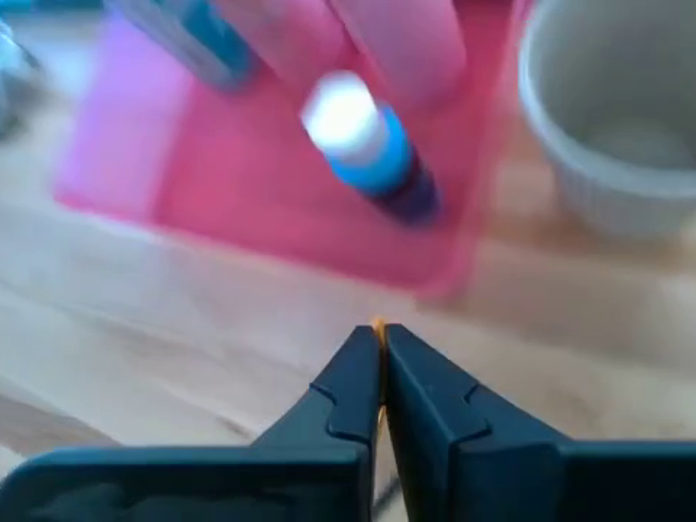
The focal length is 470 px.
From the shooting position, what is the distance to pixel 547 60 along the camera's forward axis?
0.497 ft

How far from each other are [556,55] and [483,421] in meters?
0.138

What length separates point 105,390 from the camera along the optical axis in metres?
0.322

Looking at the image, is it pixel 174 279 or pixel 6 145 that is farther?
pixel 6 145

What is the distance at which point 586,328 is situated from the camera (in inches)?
8.46

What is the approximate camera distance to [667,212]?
0.152m

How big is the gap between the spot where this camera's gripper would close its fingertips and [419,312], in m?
0.140

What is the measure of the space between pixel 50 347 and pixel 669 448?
0.409 metres

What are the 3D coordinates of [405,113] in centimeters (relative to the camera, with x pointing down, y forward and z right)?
(-8.6, 27.4, 3.3)

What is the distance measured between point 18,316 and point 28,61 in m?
0.235

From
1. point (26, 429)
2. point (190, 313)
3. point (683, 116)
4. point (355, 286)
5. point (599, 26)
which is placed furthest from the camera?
point (26, 429)

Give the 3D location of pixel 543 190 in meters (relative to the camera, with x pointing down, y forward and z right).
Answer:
(-0.035, 0.235, 0.097)

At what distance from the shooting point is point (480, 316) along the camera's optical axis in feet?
0.768

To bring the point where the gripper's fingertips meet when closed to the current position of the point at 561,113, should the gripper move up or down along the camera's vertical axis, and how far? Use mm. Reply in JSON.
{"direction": "up", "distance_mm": 76}

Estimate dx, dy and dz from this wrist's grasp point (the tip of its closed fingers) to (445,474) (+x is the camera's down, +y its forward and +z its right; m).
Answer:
(0.010, -0.048, 0.004)

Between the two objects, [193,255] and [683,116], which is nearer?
[683,116]

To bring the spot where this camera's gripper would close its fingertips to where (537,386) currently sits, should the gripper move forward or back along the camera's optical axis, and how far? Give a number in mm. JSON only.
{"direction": "forward", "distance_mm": 109}

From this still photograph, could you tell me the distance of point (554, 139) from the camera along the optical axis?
0.134 meters

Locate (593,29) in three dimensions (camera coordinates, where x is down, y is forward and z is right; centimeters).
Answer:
(-7.6, 15.5, 8.1)

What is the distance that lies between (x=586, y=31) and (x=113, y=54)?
0.276 metres

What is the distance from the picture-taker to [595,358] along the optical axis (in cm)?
21.1

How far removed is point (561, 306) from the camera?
0.221m

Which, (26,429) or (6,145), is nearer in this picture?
(26,429)

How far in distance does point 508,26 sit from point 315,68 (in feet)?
0.366

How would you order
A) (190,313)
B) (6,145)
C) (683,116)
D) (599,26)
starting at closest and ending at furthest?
(599,26) < (683,116) < (190,313) < (6,145)

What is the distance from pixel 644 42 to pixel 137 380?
326 mm

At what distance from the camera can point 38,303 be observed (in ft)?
1.209
